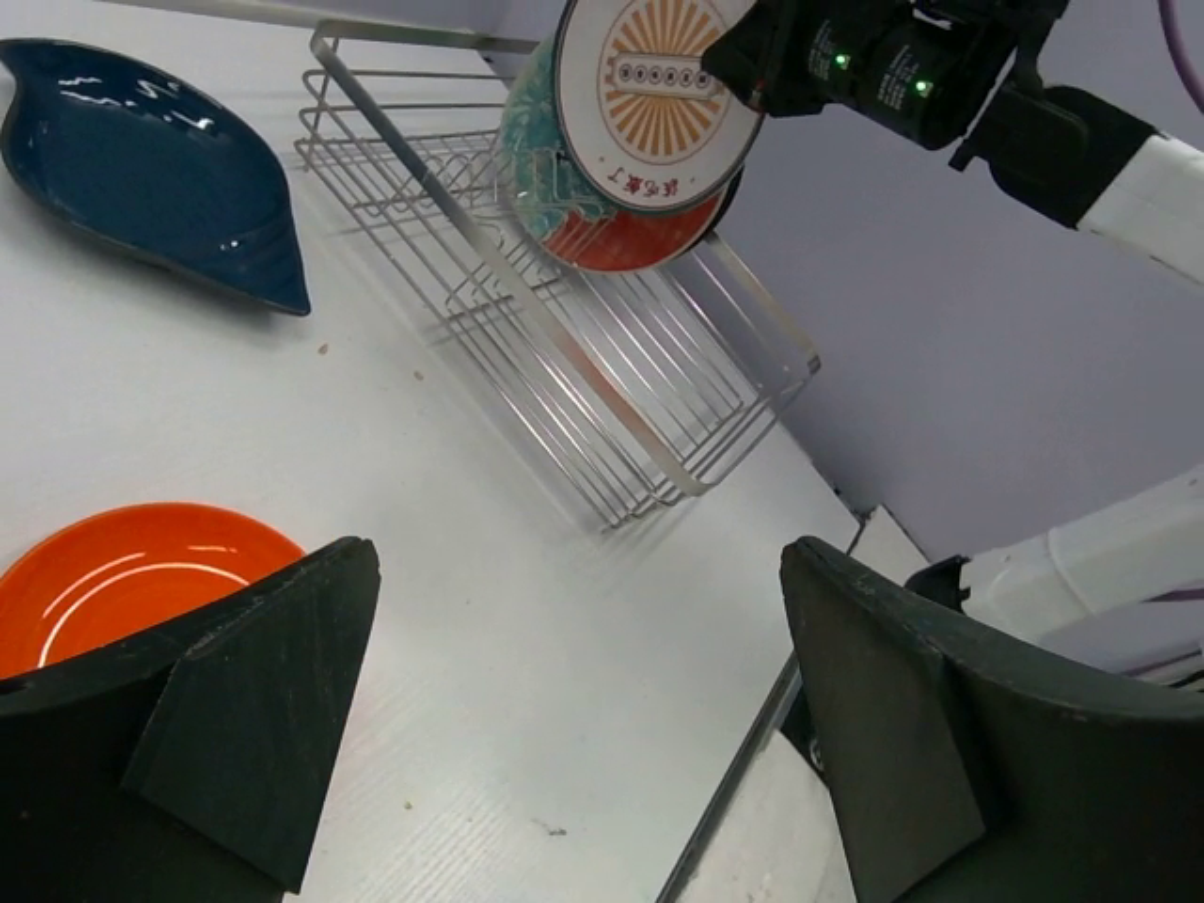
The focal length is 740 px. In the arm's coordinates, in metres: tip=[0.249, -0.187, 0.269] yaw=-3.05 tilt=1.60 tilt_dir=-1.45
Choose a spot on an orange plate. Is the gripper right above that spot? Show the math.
Orange plate: at (123, 572)
Going straight down, the gripper lands at: (235, 832)
Offset right in the image ≈ -0.082 m
Offset up in the image ≈ 0.093 m
Image right, in the arm's axes = (cos(yaw), sin(yaw)) = (cos(-3.05), sin(-3.05)) = (-0.996, -0.091)
Image up, in the arm's axes = (-sin(yaw), cos(yaw)) = (0.091, -0.996)
Move = offset right × image right + offset up × image up = -0.082 × (-0.996, -0.091) + 0.093 × (0.091, -0.996) = (0.090, -0.085) m
Target = tip + move = (0.249, -0.187) + (0.090, -0.085) = (0.339, -0.272) m
Length of the move = √(0.090² + (-0.085)²) = 0.124 m
Lined up (within 0.02 m)? 0.124 ≥ 0.02, so no
